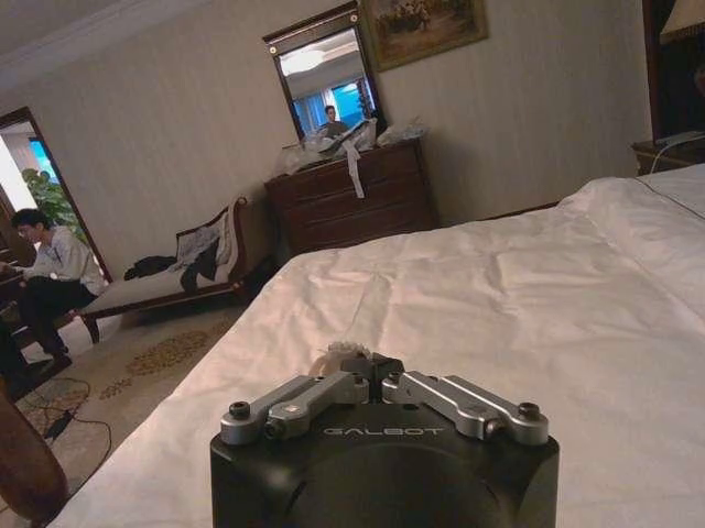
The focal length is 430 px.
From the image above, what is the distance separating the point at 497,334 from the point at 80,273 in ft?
11.765

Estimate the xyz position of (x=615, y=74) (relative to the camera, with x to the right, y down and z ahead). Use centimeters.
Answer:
(189.9, -137.2, 301.8)

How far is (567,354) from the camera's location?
69.2 centimetres

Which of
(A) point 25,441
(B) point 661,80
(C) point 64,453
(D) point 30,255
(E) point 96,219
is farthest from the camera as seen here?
(E) point 96,219

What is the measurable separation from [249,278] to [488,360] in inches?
111.09

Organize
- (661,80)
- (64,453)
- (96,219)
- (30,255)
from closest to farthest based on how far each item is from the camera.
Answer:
(64,453), (661,80), (30,255), (96,219)

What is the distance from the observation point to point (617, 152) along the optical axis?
3.189m

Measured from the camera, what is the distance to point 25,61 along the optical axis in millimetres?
3778

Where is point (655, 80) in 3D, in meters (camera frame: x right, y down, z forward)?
(2.083, -1.262, 2.875)

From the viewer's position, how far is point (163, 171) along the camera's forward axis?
3903 mm

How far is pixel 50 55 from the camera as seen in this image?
371.9 centimetres

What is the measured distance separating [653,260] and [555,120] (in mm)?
2729

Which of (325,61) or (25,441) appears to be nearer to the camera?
(25,441)

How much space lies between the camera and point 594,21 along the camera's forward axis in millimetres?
2935

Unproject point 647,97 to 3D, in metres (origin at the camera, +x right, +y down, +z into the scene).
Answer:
(2.134, -1.214, 3.032)

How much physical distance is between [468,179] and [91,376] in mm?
3172

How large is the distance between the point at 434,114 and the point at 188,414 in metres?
3.048

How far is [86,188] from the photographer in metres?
4.125

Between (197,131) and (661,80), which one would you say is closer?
(661,80)

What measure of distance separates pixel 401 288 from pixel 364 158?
2.019 meters

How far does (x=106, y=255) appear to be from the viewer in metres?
4.332

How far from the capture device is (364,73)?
3273 millimetres

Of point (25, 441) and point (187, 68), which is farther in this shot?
point (187, 68)
